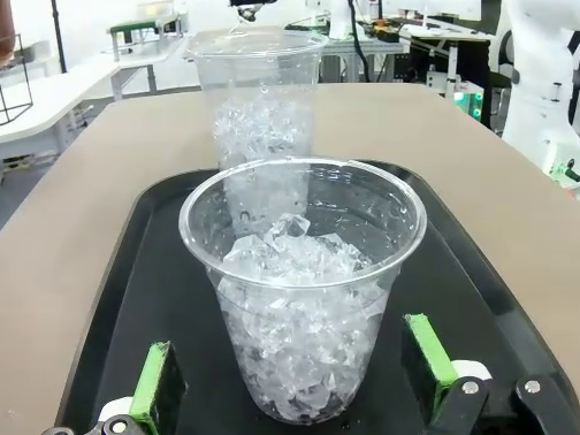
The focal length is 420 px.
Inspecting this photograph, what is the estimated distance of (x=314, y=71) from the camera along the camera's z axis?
0.24m

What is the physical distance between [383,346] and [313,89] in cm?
16.2

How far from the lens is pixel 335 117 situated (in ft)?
1.83

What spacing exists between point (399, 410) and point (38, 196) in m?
0.41

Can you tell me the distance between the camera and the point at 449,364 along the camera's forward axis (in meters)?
0.11

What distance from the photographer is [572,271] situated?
0.28 metres

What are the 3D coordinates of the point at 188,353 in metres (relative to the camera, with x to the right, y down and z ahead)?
(-0.059, 0.080, 0.230)

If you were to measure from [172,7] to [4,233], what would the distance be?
234.5cm

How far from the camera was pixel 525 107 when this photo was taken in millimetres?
603

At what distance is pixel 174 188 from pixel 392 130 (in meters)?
0.29

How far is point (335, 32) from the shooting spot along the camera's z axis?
203.4 centimetres

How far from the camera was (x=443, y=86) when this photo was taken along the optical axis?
228.9cm

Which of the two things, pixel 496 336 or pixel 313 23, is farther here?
pixel 313 23

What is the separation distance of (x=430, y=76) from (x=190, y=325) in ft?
7.92

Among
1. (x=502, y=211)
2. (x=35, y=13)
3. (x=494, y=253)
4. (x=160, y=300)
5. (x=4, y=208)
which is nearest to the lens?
(x=160, y=300)

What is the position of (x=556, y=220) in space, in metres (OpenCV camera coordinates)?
(0.249, 0.004, 0.336)

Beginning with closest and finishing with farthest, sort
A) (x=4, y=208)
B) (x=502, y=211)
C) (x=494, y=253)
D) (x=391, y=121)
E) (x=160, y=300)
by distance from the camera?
(x=160, y=300)
(x=494, y=253)
(x=502, y=211)
(x=391, y=121)
(x=4, y=208)

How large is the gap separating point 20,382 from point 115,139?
38.9 cm

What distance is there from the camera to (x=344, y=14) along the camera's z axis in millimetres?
2015

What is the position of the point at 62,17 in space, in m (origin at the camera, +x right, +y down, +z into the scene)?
(-1.865, -1.645, 2.804)

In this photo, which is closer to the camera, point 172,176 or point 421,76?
point 172,176

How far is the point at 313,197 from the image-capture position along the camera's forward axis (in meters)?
0.19

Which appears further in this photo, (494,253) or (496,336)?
(494,253)
